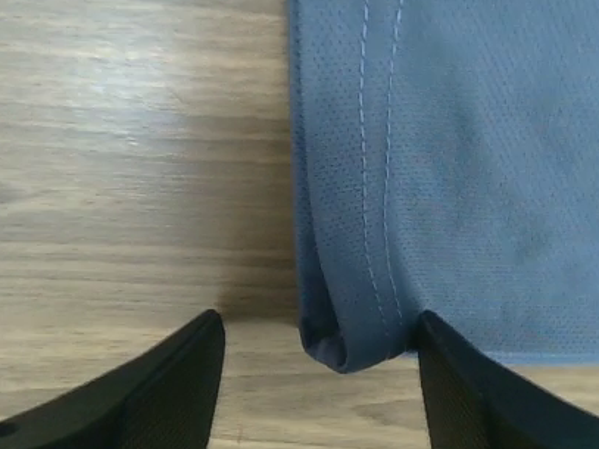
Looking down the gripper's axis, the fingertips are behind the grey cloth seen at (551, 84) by 23 millimeters.
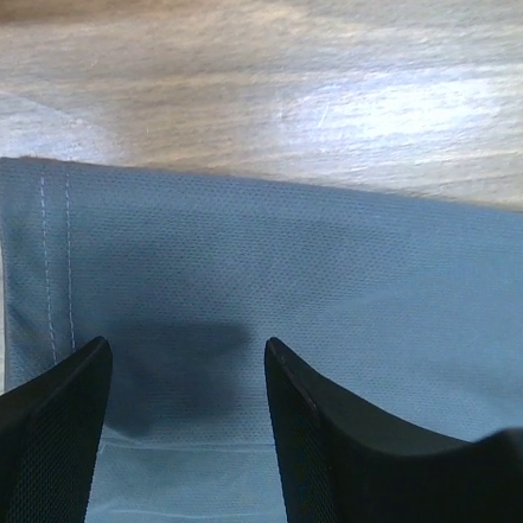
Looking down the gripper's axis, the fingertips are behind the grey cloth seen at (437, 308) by 18 millimeters.
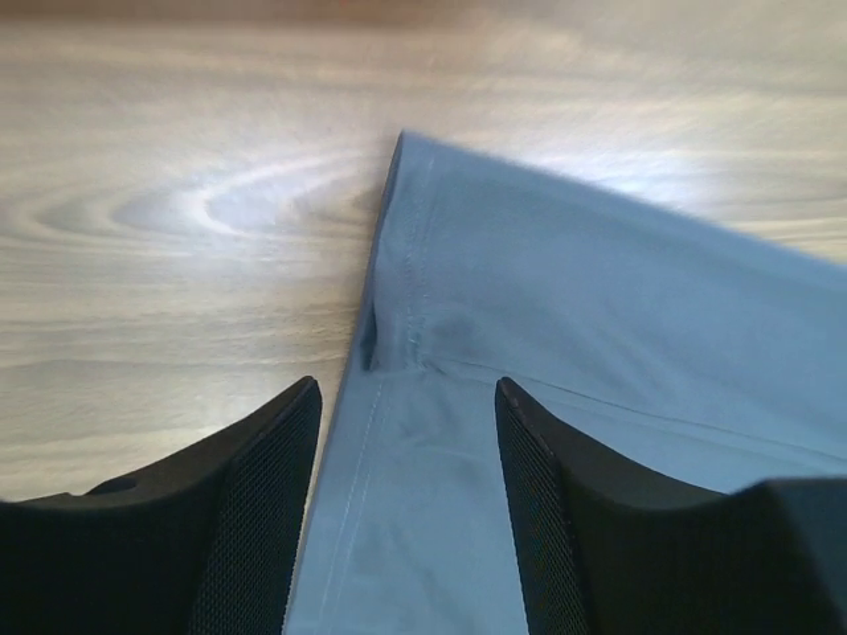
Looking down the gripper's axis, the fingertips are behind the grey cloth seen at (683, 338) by 70 millimeters.
